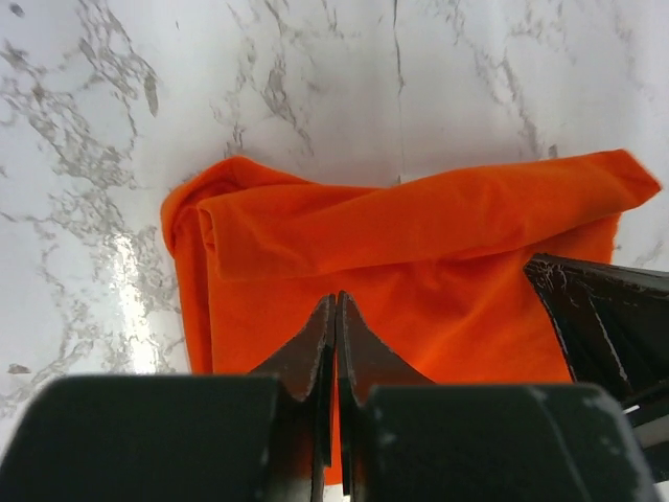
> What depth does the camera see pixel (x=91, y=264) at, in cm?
Approximately 20.6 cm.
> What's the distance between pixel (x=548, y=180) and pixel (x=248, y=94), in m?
It comes to 0.158 m.
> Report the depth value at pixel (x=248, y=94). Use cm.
I'd say 21.5 cm.
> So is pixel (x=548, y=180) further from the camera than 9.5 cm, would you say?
yep
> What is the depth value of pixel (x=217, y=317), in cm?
19.9 cm, roughly.
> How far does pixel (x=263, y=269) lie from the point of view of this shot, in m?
Roughly 0.177 m from the viewpoint.
